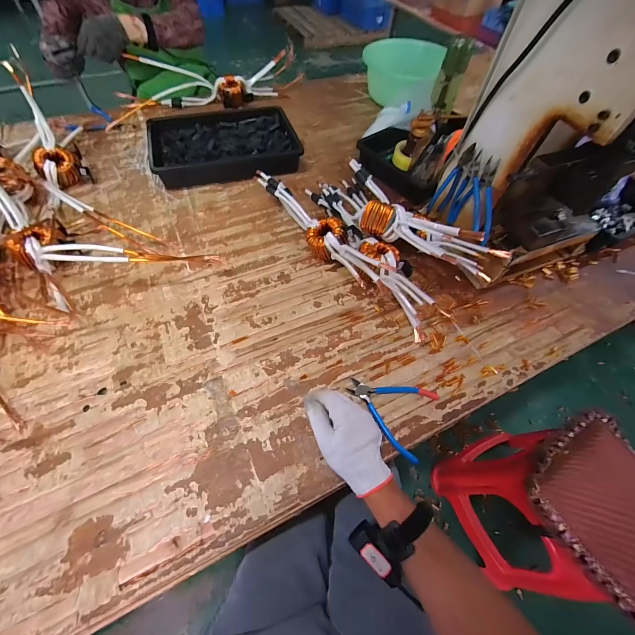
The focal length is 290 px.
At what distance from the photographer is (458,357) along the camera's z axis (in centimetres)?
54.8

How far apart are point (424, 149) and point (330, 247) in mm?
342

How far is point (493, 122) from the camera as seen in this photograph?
50.8 cm

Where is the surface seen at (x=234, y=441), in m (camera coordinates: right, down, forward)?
(-0.125, 0.187, 0.440)

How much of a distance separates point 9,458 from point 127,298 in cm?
28.8

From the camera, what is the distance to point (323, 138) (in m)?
0.915

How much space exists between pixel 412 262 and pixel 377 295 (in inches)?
5.39

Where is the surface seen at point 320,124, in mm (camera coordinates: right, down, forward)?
(10, -628, 952)

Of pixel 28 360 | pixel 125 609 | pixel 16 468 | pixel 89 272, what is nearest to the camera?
pixel 125 609

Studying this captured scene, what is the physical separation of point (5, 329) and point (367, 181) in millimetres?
757

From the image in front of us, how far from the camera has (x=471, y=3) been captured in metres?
1.697

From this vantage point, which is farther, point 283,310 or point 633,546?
point 633,546

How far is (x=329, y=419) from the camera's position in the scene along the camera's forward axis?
403mm

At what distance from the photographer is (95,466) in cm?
41.8

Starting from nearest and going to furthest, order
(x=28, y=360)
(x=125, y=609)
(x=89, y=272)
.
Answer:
(x=125, y=609) → (x=28, y=360) → (x=89, y=272)

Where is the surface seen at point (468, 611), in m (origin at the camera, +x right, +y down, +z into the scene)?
(0.163, 0.317, 0.316)

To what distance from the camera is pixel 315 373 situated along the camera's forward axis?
1.656 ft

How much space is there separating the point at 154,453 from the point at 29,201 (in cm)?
71.0

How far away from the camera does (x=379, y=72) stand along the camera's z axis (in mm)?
1024

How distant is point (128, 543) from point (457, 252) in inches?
29.88

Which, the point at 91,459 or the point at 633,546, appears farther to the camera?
the point at 633,546

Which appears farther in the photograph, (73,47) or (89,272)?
(73,47)

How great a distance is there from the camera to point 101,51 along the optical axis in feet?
2.636
